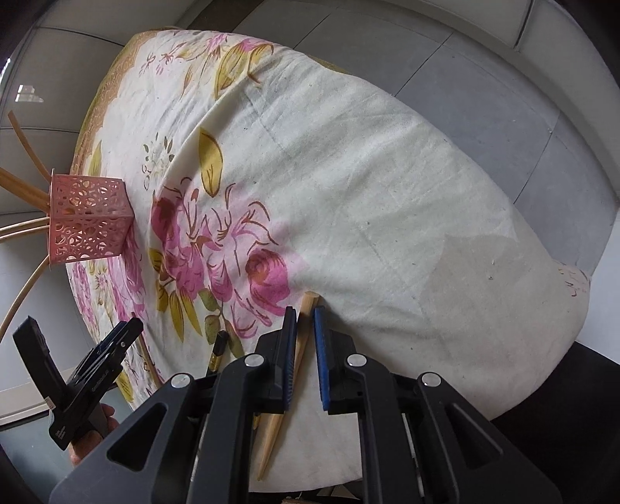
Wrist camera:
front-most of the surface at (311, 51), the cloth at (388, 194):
the cloth at (388, 194)
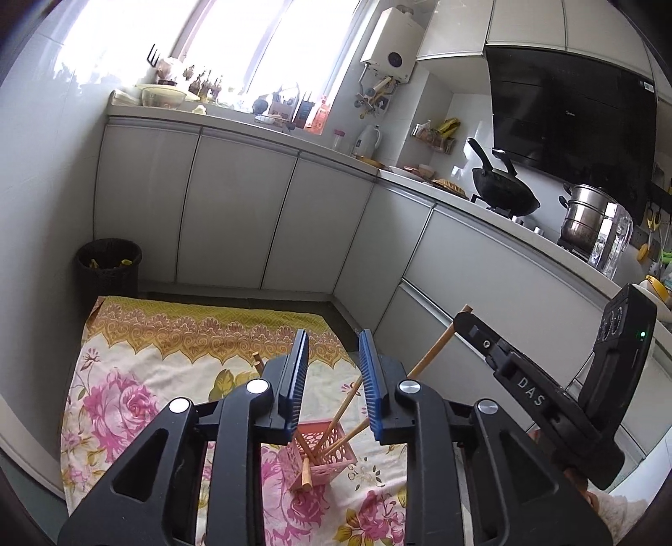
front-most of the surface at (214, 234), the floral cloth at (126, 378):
the floral cloth at (126, 378)
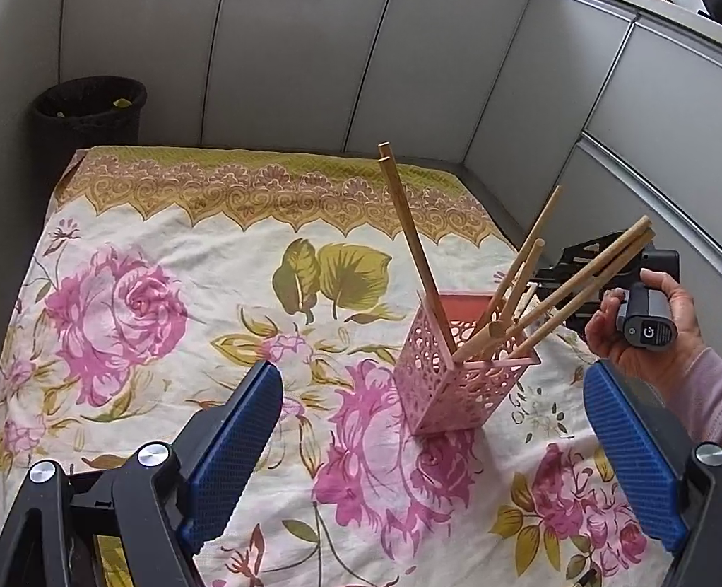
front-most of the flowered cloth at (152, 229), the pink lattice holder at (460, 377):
the pink lattice holder
